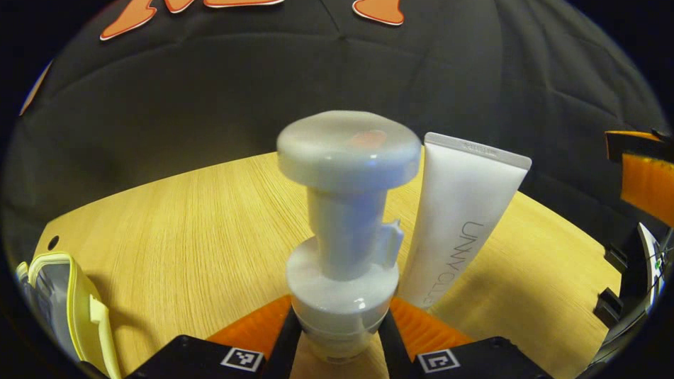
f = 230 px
the depth at the point at 319,348? 112 millimetres.
Estimate the distance that separates the point at 319,348 and the point at 389,285. 79 millimetres.
Does the point at 448,47 lie farther from the camera than the point at 389,285? True or false? True.
What's the depth to the point at 255,314? 102 millimetres.
If you measured from the camera, would the point at 189,181 or the point at 334,79 be closer? The point at 189,181.
